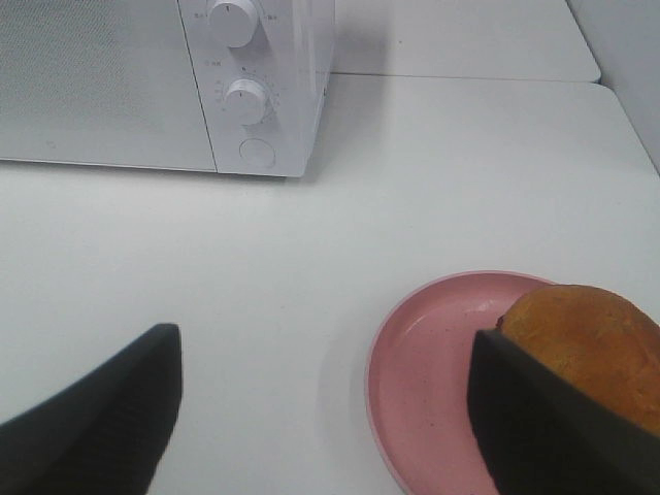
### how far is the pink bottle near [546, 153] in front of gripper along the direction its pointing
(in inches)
No pink bottle in view.

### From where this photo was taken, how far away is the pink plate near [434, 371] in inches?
15.1 inches.

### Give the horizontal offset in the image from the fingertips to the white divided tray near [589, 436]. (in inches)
Can't see any white divided tray.

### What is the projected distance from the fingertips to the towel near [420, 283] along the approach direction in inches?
Towel not visible.

